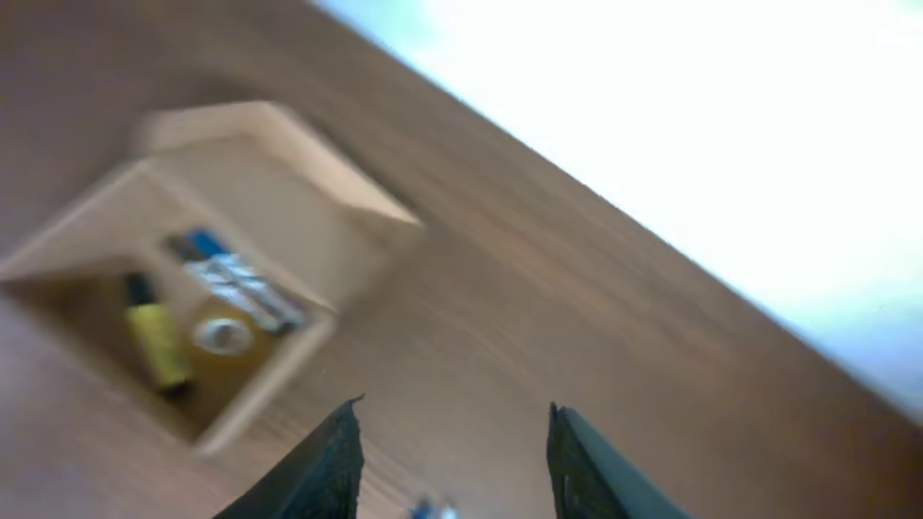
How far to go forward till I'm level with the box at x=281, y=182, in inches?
15.9 inches
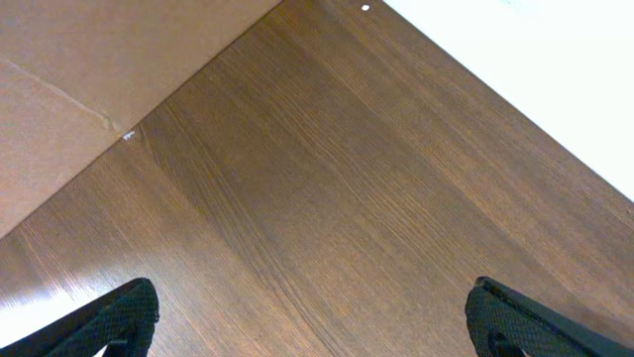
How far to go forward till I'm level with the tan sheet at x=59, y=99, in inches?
12.4 inches
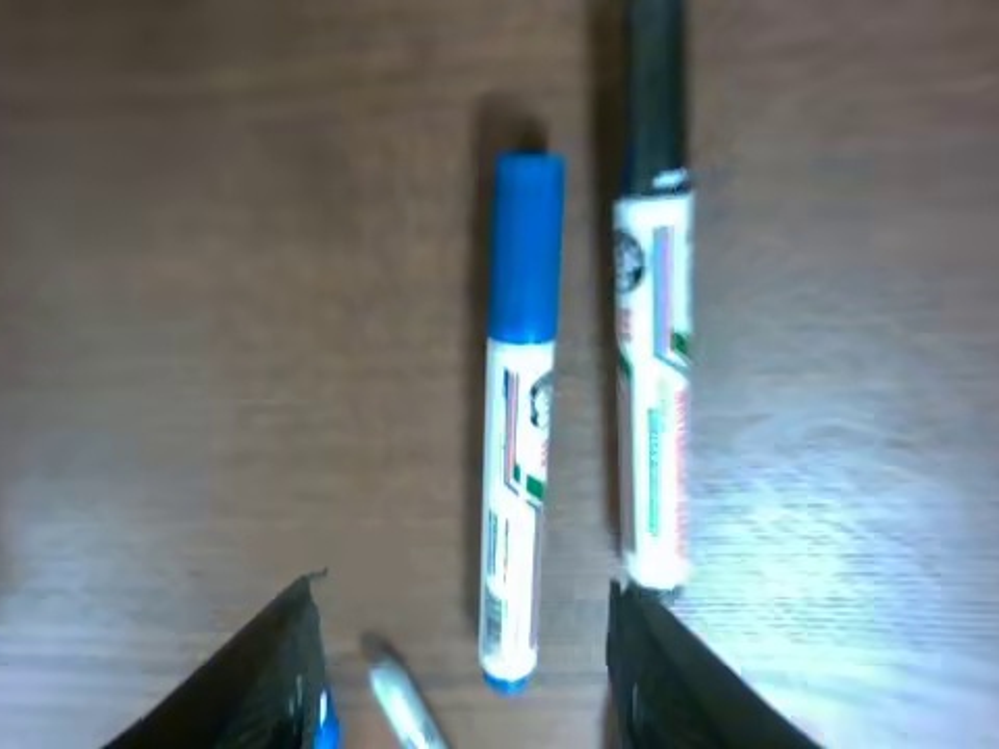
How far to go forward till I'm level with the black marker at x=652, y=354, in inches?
2.4 inches
